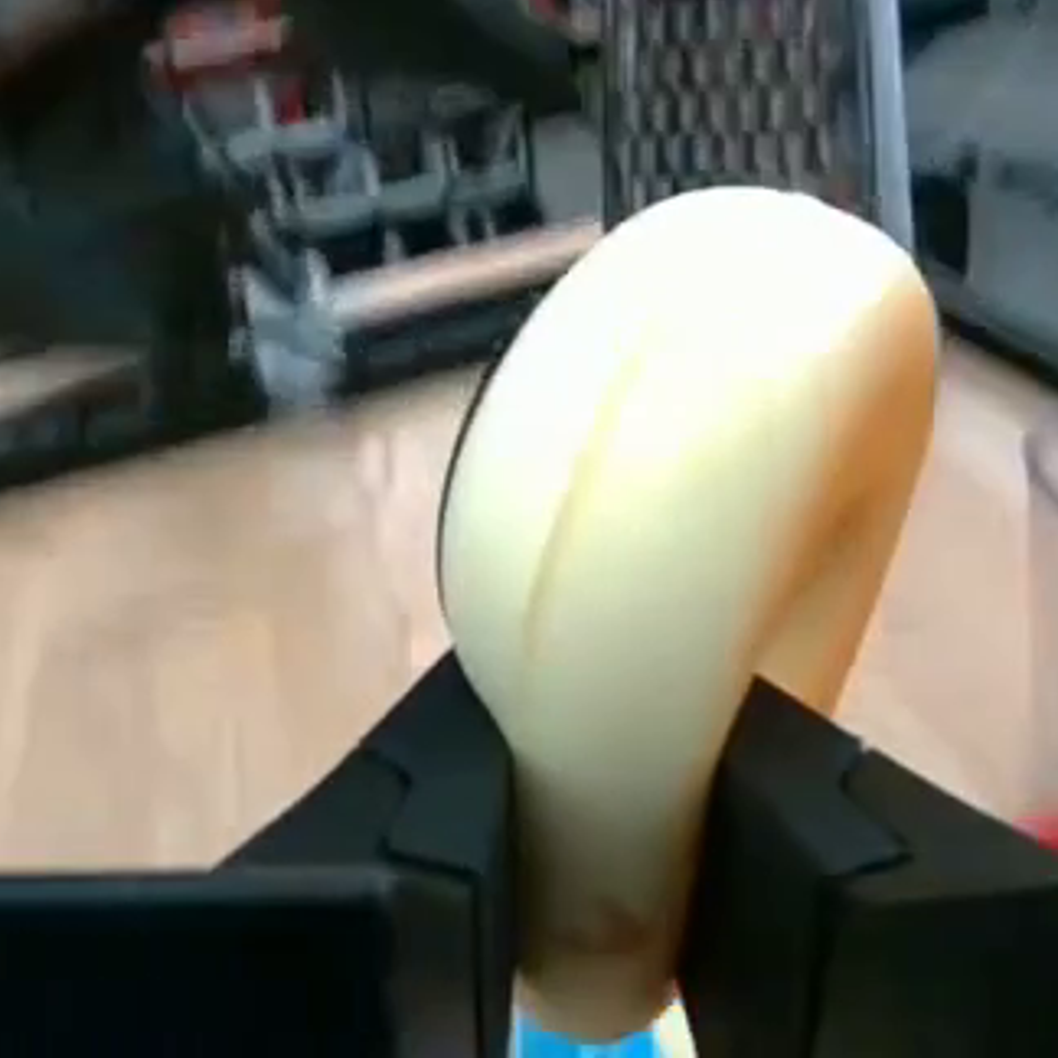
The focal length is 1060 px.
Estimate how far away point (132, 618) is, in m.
0.442
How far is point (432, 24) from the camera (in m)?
0.147
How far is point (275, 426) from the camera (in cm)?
57.8
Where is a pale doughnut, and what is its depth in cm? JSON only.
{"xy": [693, 442], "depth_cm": 7.5}
